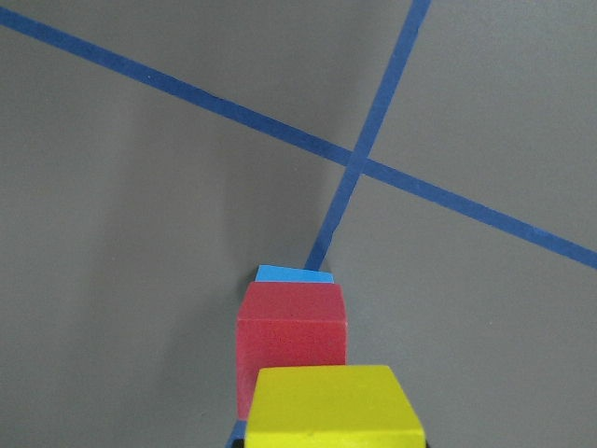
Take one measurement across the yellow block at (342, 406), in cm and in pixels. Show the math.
Actual size ≈ 5.4 cm
Edges: (252, 406), (411, 406)
Size in pixels = 411 − 252 = 159 px
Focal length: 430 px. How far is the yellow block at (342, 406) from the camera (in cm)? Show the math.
Depth = focal length × actual size ÷ size in pixels = 430 × 5.4 ÷ 159 = 14.6 cm
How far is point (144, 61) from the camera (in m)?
0.26
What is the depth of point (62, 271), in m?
0.28
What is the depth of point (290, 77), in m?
0.26
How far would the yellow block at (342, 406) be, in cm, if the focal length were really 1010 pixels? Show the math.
Depth = focal length × actual size ÷ size in pixels = 1010 × 5.4 ÷ 159 = 34.3 cm
